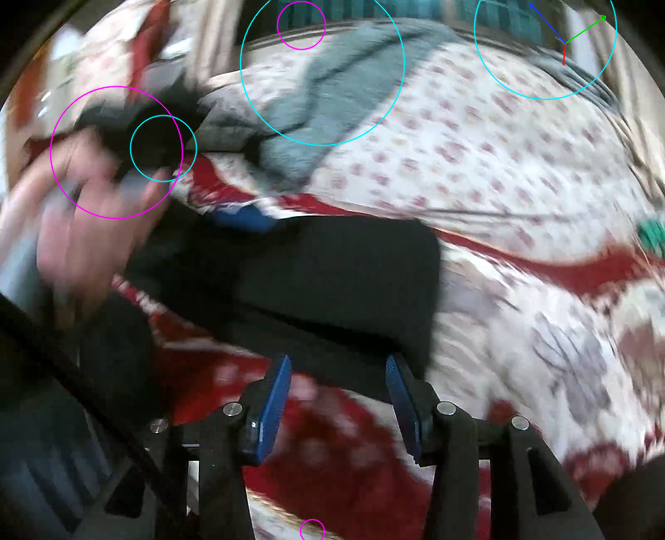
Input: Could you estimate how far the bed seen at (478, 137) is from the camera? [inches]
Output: 17.2 inches
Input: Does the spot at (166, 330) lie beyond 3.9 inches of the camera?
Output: yes
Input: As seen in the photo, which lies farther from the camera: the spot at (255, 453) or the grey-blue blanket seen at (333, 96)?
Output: the grey-blue blanket seen at (333, 96)
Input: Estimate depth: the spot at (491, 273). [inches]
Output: 11.8 inches
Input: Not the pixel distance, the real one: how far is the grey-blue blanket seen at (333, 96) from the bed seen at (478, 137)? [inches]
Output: 14.6 inches
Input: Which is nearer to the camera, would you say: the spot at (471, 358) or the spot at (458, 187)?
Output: the spot at (471, 358)
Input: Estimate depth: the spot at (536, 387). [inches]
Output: 5.6 inches
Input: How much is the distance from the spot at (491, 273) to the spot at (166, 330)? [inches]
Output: 14.9 inches
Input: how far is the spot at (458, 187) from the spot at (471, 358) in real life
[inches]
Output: 16.4 inches
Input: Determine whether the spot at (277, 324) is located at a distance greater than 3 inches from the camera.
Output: yes
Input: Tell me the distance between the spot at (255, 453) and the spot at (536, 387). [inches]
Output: 7.7 inches
